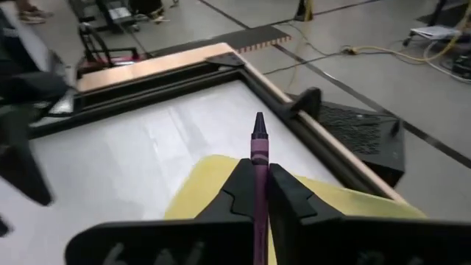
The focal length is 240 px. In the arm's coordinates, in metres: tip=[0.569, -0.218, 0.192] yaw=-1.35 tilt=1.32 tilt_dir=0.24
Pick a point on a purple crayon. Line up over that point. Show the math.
Purple crayon: pixel (258, 158)
Going straight down, the gripper lands at: (260, 173)
Gap right in the image ≈ -0.001 m
Gap up in the image ≈ 0.001 m
Image right, in the arm's axes = (cos(yaw), sin(yaw)) = (cos(-1.35), sin(-1.35)) = (0.219, -0.976)
Image up, in the arm's axes = (-sin(yaw), cos(yaw)) = (0.976, 0.219)
Move = gap right × image right + gap up × image up = -0.001 × (0.219, -0.976) + 0.001 × (0.976, 0.219) = (0.001, 0.001) m
Target = tip + move = (0.569, -0.218) + (0.001, 0.001) = (0.570, -0.217) m
Length of the move = √(0.001² + 0.001²) = 0.001 m
Already lined up (within 0.02 m)? 0.001 < 0.02, so yes
